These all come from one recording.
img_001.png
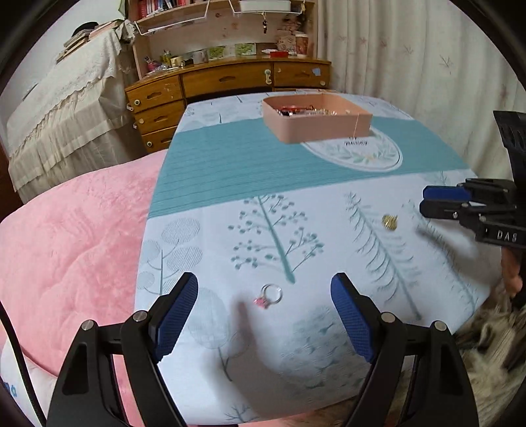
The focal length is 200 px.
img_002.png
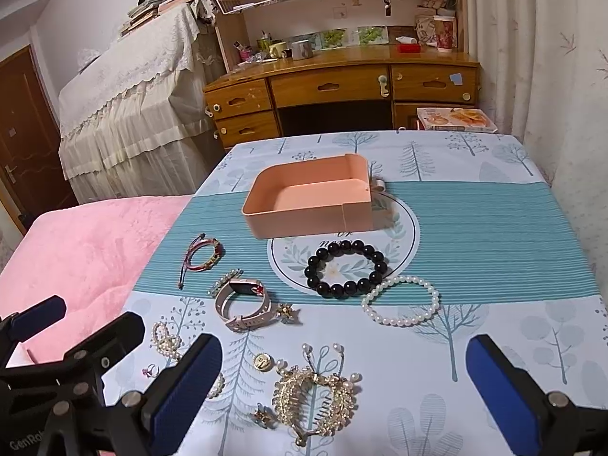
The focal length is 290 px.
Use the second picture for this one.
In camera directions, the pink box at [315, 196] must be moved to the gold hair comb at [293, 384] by 0.0 cm left, 20.8 cm down and 20.8 cm back.
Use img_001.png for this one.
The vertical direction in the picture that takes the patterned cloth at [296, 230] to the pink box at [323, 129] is up.
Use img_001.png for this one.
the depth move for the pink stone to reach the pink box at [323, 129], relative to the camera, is farther
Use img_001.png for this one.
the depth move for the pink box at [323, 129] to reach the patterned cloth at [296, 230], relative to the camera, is closer
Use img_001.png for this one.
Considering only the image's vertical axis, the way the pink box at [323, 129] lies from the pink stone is up.
